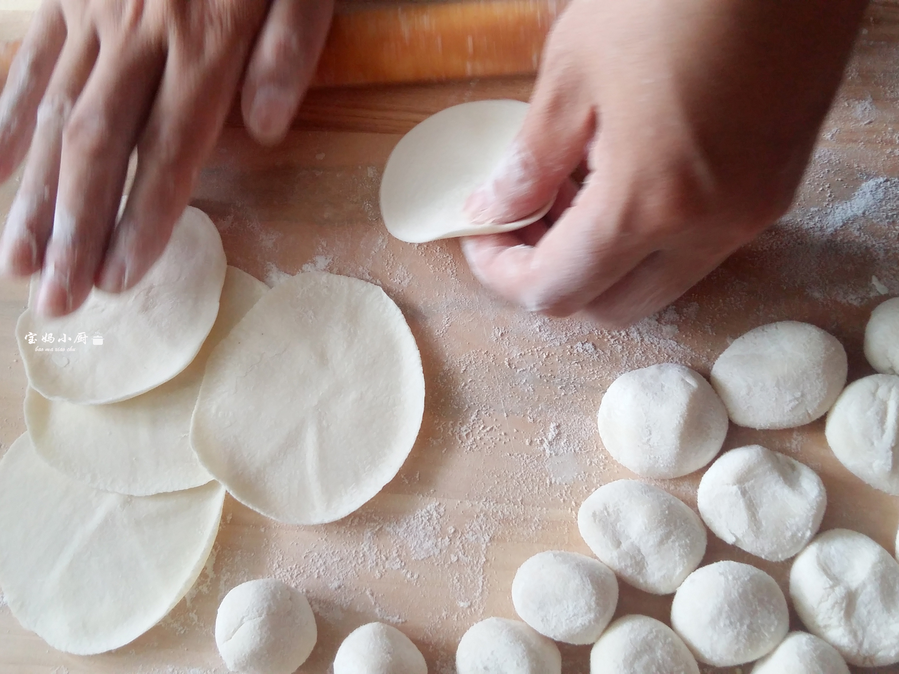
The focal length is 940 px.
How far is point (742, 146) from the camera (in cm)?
24.4
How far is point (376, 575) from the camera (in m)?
0.299
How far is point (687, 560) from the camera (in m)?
0.286
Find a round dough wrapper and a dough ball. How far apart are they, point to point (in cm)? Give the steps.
Round dough wrapper: pixel (311, 399), depth ~ 31.0 cm
Dough ball: pixel (780, 375), depth ~ 29.3 cm
Offset across the image ~ 14.8 cm
Depth offset = 31.0 - 29.3 = 1.7 cm
Total distance = sqrt(offset across the image**2 + depth offset**2) = sqrt(14.8**2 + 1.7**2) = 14.9 cm
